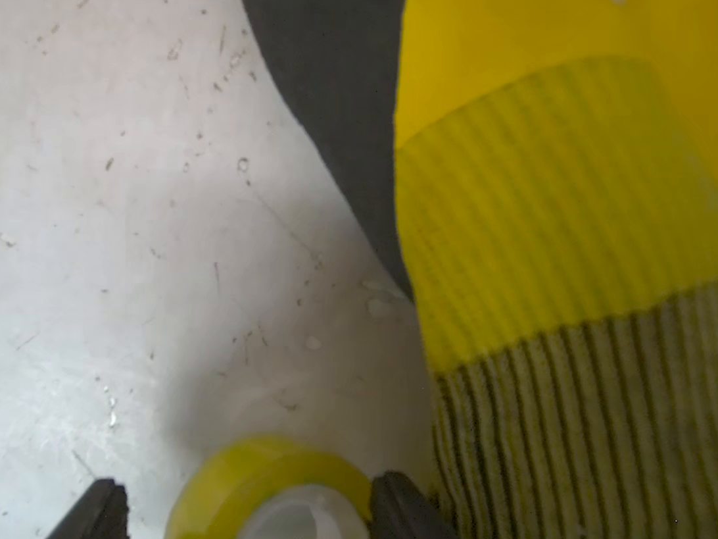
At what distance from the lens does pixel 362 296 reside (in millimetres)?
115

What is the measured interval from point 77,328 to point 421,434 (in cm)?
9.2

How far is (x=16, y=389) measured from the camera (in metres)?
0.101

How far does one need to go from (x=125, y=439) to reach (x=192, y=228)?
0.184ft

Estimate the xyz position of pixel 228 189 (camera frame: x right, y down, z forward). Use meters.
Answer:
(-0.033, -0.019, 0.107)

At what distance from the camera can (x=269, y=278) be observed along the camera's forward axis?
111mm

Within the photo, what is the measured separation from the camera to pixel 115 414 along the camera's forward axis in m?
0.107

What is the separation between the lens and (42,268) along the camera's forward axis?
0.100 meters

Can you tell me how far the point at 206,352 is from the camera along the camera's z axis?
0.109 m

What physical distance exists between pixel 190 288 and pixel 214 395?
0.027 metres

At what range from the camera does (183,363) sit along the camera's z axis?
109 mm

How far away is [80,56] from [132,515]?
114mm

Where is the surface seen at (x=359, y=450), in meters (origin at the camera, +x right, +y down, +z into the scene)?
(-0.001, 0.043, 0.119)

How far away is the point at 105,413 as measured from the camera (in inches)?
4.18

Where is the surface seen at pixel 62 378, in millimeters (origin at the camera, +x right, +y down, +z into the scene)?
(-78, 27, 103)

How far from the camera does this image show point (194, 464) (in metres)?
0.112
